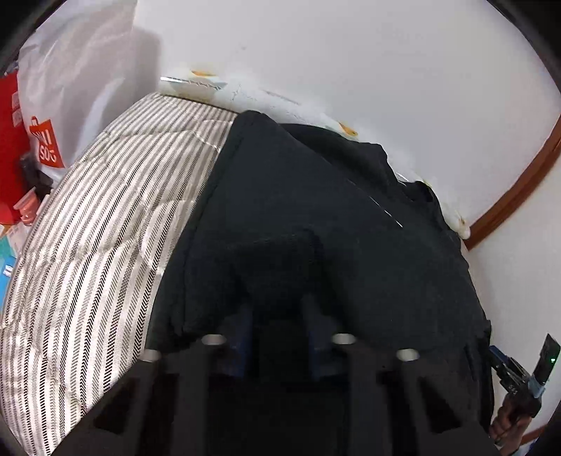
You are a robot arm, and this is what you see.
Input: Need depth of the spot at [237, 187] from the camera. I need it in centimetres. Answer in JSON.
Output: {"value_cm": 15.1}
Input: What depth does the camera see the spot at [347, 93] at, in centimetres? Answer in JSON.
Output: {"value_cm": 27.3}
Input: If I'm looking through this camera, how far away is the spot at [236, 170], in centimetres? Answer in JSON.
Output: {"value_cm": 16.3}
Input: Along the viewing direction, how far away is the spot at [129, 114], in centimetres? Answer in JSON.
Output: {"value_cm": 18.0}
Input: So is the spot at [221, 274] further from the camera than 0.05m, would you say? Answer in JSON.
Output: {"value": true}
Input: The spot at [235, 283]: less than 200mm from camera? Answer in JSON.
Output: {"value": true}
